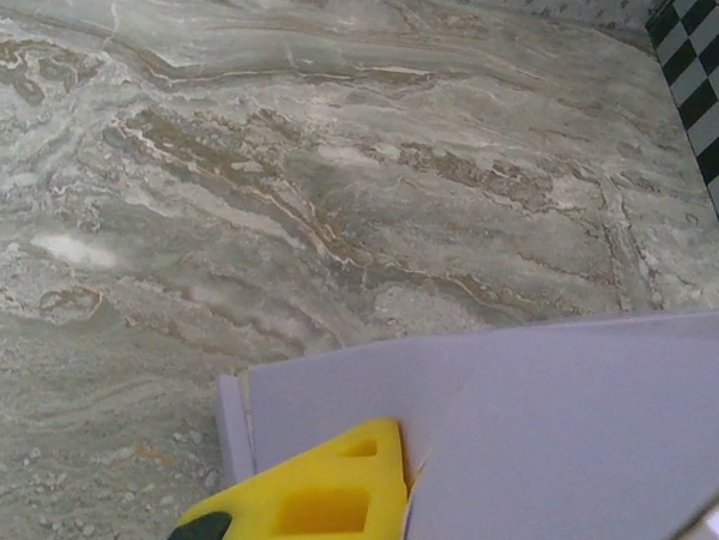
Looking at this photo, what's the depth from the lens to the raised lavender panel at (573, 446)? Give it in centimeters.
5.6 cm
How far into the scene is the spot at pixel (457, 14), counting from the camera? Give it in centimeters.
49.1 cm
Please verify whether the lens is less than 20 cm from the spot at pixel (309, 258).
no
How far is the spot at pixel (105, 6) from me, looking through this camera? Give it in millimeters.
338 mm
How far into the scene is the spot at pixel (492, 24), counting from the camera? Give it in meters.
0.507 m
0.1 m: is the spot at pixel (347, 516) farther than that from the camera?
no
